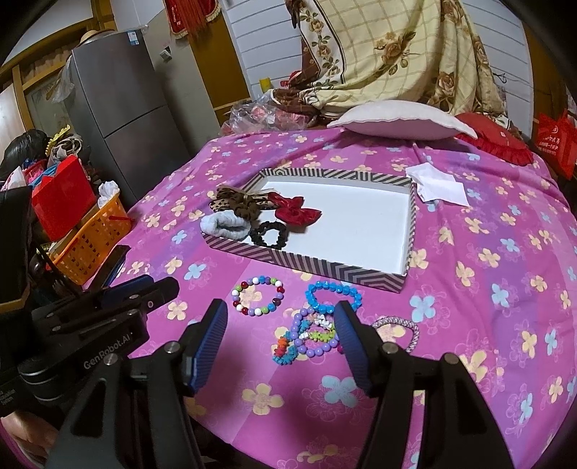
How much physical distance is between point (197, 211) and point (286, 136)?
477mm

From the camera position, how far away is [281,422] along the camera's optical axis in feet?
0.564

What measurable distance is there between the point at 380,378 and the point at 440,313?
213mm

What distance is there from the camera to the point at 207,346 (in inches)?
3.33

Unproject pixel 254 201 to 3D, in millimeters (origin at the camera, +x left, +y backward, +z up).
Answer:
(47, -427, 90)

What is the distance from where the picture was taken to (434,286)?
0.749 ft

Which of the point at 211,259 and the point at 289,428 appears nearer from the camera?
the point at 289,428

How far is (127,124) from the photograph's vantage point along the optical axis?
3.128 ft

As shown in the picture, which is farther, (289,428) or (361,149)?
(361,149)

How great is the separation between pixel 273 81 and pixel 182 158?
33.02 inches

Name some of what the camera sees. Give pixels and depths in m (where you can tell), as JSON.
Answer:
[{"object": "pink sparkly bangle", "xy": [400, 330]}, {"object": "bright blue faceted-bead bracelet", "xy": [334, 296]}, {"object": "grey fridge", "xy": [123, 90], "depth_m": 0.839}, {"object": "lilac bead bracelet", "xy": [310, 339]}]

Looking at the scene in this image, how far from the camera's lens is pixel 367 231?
0.325m

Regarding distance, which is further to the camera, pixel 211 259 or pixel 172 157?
pixel 172 157

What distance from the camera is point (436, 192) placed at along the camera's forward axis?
327 mm

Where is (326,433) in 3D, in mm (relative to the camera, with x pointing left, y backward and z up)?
(-47, -153, -181)

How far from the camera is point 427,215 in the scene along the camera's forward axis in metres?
0.318

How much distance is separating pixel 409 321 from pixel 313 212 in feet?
0.778

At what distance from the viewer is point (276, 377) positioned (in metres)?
0.211
